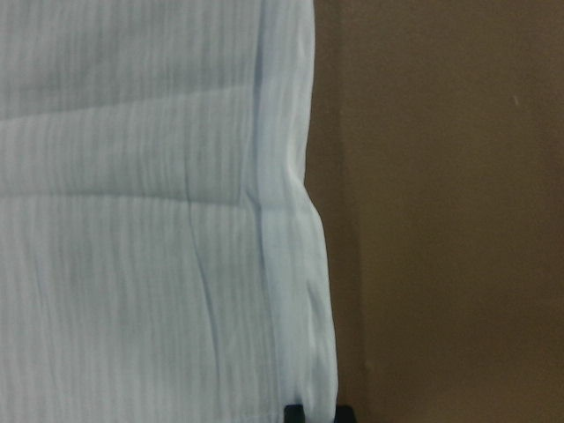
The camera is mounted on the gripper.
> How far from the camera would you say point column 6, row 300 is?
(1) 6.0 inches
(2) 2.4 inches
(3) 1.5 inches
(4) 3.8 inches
(1)
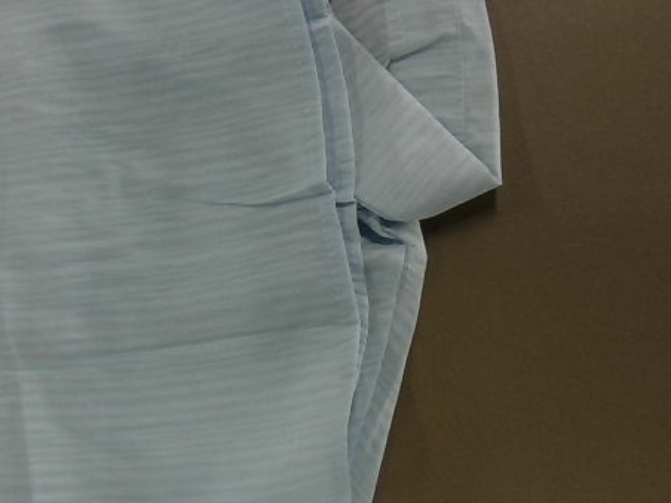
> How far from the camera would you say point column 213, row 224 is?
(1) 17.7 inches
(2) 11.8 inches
(2)
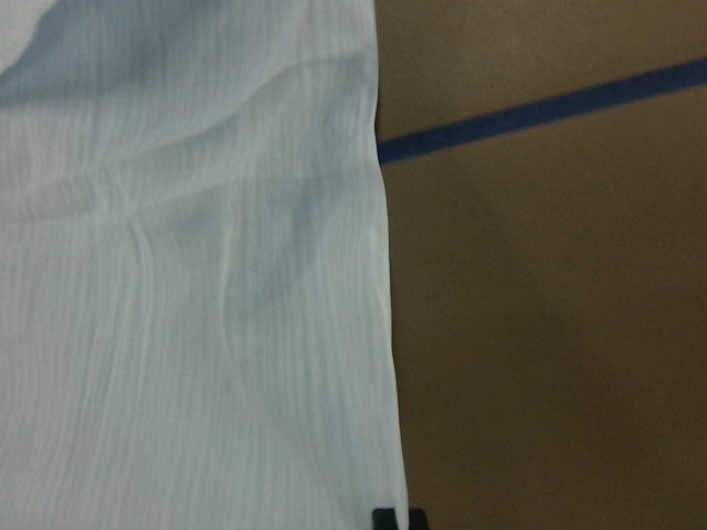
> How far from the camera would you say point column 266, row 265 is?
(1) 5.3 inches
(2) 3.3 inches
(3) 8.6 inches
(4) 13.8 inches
(3)
